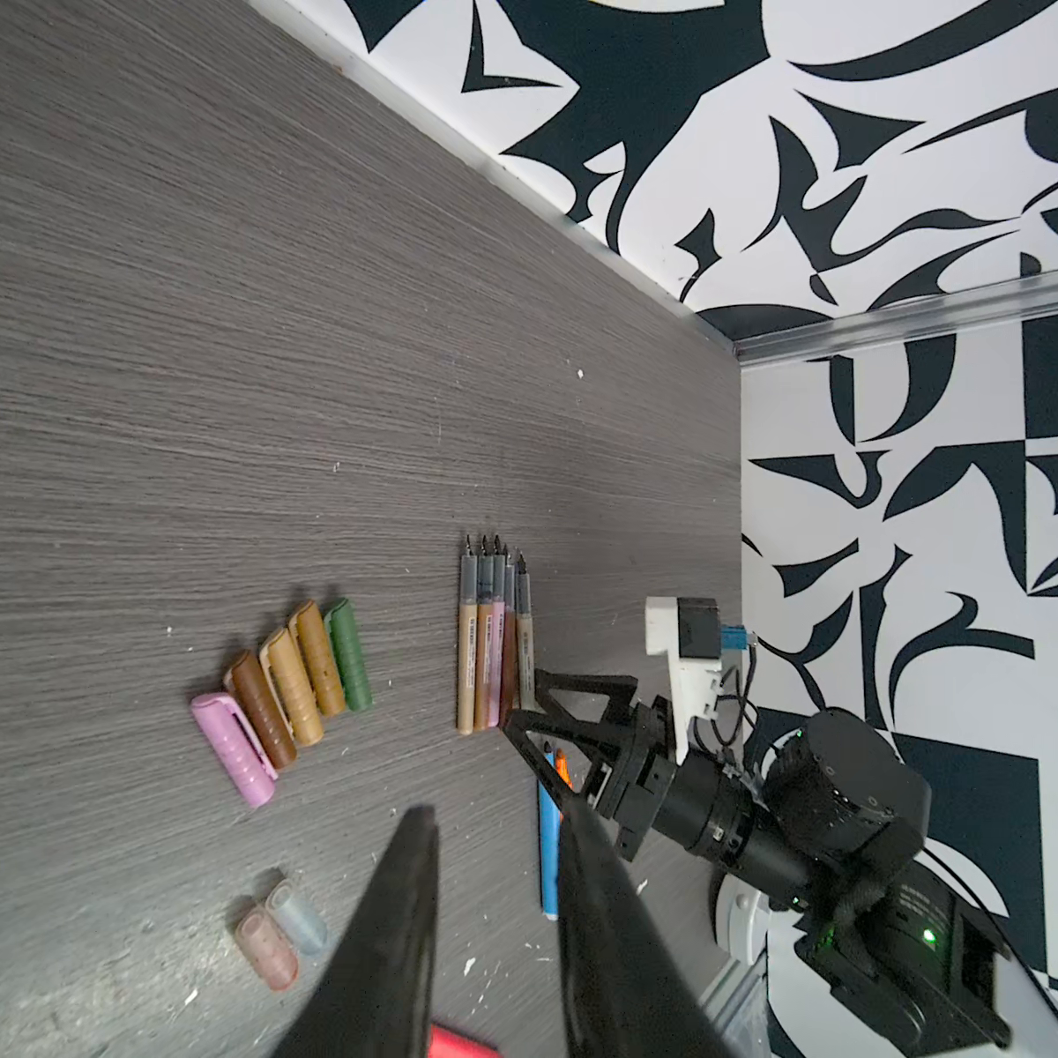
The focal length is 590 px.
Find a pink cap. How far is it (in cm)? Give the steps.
Position in the image: (218, 714)
Endpoints: (206, 694), (268, 799)
Size in the image = sqrt((268 - 206)^2 + (799 - 694)^2) = 122 px
True size: about 5.8 cm
Depth = focal length * true size / size in the image = 590 * 5.8 / 122 = 28.0 cm
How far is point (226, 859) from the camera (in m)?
0.280
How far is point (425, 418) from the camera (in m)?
0.385
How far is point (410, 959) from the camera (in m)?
0.067
